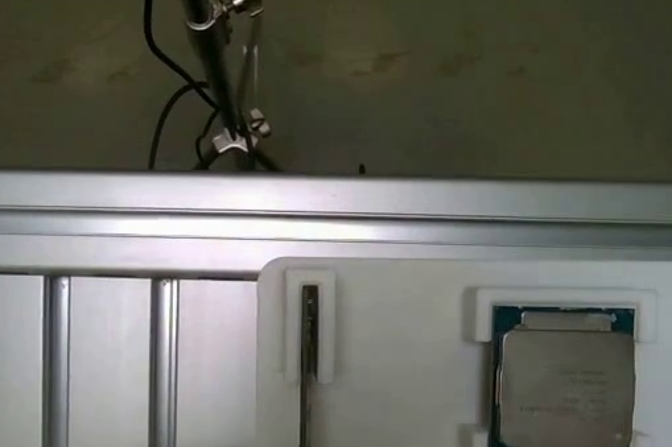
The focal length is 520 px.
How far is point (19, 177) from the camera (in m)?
0.19
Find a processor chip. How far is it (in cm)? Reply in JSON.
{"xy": [561, 412], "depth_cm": 16.3}
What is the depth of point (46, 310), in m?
0.19
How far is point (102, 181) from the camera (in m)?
0.19
